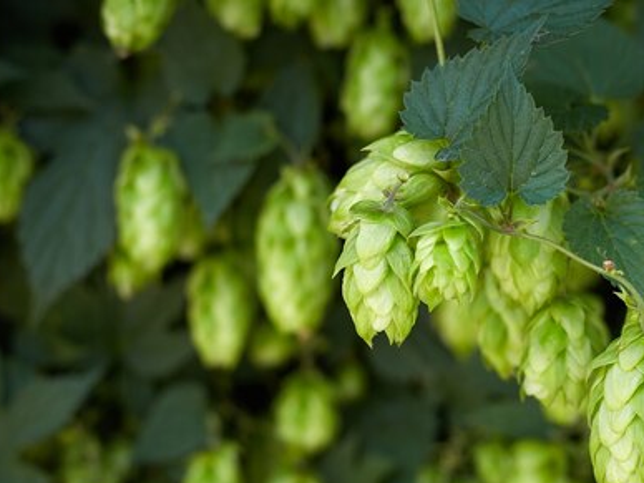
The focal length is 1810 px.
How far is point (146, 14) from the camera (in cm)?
60.8
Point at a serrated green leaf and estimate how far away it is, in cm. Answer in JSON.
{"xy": [70, 211], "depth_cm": 68.5}
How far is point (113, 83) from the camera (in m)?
0.708
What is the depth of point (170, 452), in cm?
73.5
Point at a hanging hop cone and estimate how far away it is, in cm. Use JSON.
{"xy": [636, 414], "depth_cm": 46.4}
